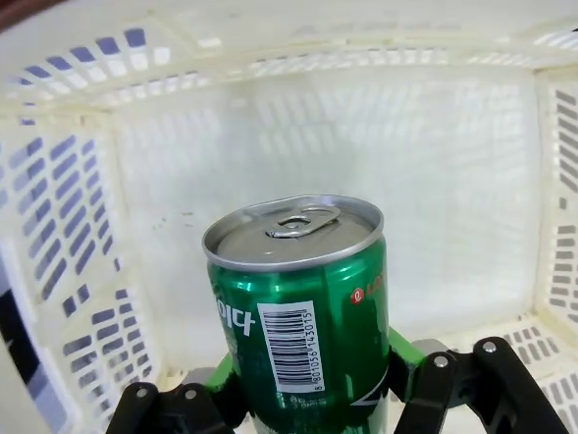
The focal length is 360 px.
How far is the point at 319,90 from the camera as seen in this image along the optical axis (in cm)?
24.8

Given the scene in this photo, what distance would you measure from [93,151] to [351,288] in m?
0.22

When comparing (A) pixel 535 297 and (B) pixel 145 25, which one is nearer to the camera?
(B) pixel 145 25

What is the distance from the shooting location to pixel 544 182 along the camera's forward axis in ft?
0.85

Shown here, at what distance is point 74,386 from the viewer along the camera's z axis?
6.26 inches

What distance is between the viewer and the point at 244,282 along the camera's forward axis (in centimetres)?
8.9

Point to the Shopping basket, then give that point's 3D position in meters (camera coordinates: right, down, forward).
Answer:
(446, 161), at (0.123, -0.044, 0.259)

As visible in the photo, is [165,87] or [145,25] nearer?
[145,25]

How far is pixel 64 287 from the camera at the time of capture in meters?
0.17

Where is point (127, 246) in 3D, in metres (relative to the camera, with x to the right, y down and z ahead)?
(-0.129, 0.023, 0.264)

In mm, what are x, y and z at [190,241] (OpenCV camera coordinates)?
(-77, 19, 272)

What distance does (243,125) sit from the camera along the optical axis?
253 millimetres

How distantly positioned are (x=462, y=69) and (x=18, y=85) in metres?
0.29

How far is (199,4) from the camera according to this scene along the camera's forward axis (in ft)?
0.29

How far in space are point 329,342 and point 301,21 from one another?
0.11 meters

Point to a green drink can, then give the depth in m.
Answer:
[298,319], 0.088 m

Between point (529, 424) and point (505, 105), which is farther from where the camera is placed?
point (505, 105)

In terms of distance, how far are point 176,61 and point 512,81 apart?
26.1 cm

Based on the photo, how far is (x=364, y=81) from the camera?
24.6 centimetres
